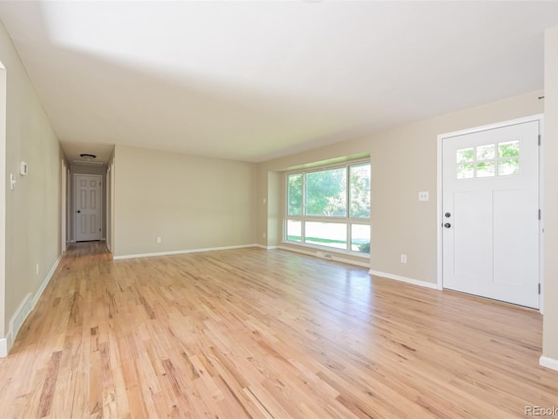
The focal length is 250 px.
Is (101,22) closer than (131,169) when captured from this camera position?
Yes

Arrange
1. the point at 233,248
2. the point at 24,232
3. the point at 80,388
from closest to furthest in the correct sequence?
1. the point at 80,388
2. the point at 24,232
3. the point at 233,248

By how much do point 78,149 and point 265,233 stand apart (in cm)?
478

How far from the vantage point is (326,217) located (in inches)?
227

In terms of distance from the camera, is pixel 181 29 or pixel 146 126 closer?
pixel 181 29

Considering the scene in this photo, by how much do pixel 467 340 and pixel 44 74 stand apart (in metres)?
4.53

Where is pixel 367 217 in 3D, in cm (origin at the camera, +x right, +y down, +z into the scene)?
(171, 16, 492)

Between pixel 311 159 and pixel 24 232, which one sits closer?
pixel 24 232

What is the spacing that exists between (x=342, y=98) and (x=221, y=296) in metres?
2.75

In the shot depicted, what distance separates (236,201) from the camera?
6.90m

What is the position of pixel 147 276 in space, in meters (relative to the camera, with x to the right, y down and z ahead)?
(-2.05, 1.05, 3.90)

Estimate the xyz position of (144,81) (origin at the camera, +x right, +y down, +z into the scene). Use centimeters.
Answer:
(-135, -129, 251)

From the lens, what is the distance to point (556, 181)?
5.82 ft

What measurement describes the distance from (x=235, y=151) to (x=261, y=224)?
223 centimetres

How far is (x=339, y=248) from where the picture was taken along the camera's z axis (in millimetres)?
5509

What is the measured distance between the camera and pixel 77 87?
265cm

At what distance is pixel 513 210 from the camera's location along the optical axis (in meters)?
2.95

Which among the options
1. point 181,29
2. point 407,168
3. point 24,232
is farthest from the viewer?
point 407,168

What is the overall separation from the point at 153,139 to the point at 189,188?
1610 millimetres

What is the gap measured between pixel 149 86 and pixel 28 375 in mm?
2571

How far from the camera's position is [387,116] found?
3.52 m

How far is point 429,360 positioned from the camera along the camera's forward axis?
1833mm

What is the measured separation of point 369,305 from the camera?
2888 mm
